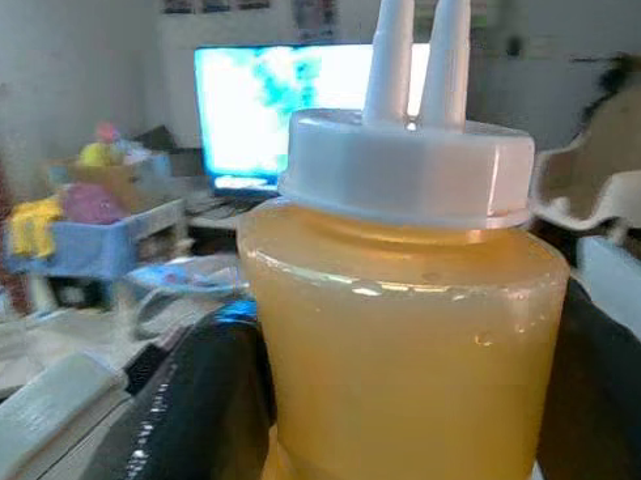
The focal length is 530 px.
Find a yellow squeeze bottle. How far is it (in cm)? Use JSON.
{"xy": [411, 309], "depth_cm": 6.4}
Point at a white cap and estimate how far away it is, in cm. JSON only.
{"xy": [444, 169], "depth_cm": 6.3}
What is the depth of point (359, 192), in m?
0.066
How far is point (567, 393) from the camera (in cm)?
7.6
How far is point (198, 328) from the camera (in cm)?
7.8
